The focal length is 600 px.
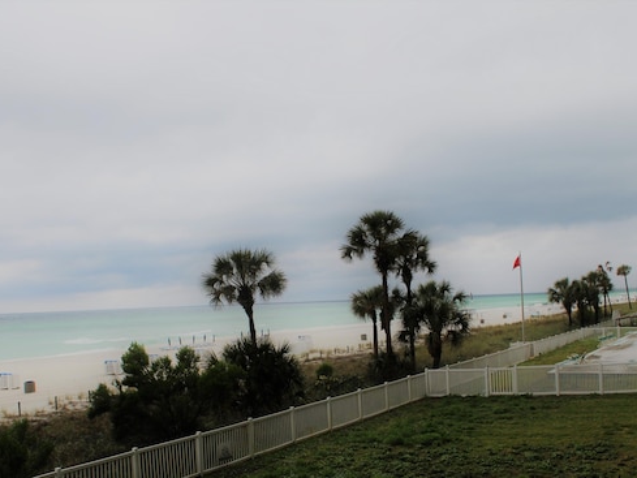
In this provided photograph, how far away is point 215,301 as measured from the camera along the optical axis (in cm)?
2289

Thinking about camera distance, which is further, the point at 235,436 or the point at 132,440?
the point at 132,440

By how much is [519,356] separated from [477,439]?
50.3 ft

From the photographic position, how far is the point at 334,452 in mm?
11958

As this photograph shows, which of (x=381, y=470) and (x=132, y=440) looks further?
(x=132, y=440)

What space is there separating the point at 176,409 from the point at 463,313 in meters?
15.2

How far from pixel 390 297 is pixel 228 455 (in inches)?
695

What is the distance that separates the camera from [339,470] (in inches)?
403

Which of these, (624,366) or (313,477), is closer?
(313,477)

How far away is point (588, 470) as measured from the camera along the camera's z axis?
9278 millimetres

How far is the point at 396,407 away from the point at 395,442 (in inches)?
218

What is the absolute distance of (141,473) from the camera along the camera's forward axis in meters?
9.68

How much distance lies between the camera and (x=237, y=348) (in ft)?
60.9

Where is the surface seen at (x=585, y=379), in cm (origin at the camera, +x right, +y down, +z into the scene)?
(746, 395, 1735)

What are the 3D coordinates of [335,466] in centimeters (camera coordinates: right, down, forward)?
(29, 401, 1063)

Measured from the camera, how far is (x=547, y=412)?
593 inches

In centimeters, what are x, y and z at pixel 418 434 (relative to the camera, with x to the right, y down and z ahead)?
(211, 414, 1291)

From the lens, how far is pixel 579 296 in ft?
164

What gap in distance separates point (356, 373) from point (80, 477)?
20.3 metres

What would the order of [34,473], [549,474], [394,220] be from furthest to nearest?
[394,220] → [34,473] → [549,474]

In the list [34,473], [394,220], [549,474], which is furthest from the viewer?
[394,220]

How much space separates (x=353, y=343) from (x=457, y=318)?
35221 mm

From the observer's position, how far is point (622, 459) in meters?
9.90
